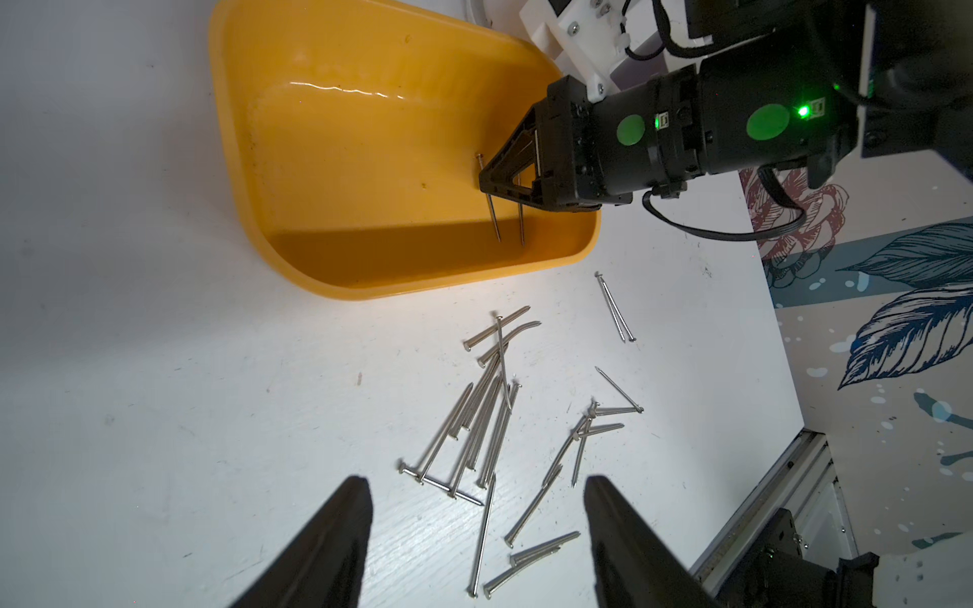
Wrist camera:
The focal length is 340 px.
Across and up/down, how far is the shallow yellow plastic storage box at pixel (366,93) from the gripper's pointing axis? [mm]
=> Left 84 millimeters, up 100 millimeters.
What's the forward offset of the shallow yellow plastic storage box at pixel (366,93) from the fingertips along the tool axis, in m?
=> 0.225 meters.
